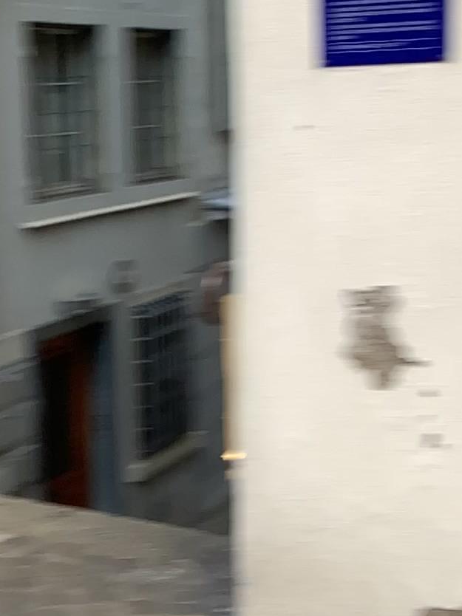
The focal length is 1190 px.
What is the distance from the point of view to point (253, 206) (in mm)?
2609

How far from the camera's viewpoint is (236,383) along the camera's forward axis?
2.71m

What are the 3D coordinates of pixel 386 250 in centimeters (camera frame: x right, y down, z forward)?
(33, -12, 252)

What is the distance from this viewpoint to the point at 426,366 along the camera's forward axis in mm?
2534

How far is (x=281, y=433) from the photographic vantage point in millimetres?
2665

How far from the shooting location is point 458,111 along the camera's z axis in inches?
95.6

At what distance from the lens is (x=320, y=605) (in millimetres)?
2691

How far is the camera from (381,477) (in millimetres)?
2600

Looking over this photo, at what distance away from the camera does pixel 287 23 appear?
2.50m

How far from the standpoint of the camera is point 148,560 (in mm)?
3336
